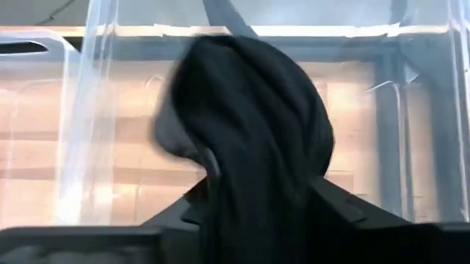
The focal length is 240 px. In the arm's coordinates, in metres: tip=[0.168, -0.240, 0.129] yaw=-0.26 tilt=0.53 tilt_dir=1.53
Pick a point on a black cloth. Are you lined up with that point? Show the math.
Black cloth: at (250, 132)
Where the gripper would land: (261, 172)
Offset right in the image ≈ -0.003 m
Offset up in the image ≈ 0.015 m
Image right, in the arm's axes = (cos(yaw), sin(yaw)) = (cos(-0.26), sin(-0.26)) = (0.966, -0.257)
Image up, in the arm's axes = (-sin(yaw), cos(yaw)) = (0.257, 0.966)
Move = offset right × image right + offset up × image up = -0.003 × (0.966, -0.257) + 0.015 × (0.257, 0.966) = (0.001, 0.015) m
Target = tip + move = (0.168, -0.240) + (0.001, 0.015) = (0.169, -0.225) m
Distance to move = √(0.001² + 0.015²) = 0.015 m
Lined up (within 0.02 m)? 0.015 < 0.02, so yes
